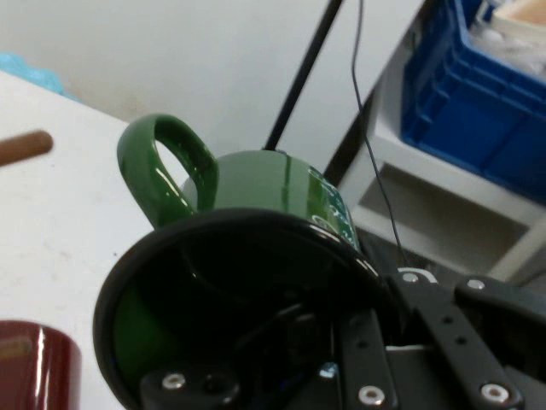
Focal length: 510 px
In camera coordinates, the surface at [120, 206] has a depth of 57.5 cm.
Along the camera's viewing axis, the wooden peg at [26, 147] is 18.1 cm out.
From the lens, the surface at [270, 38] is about 93.6 cm away.
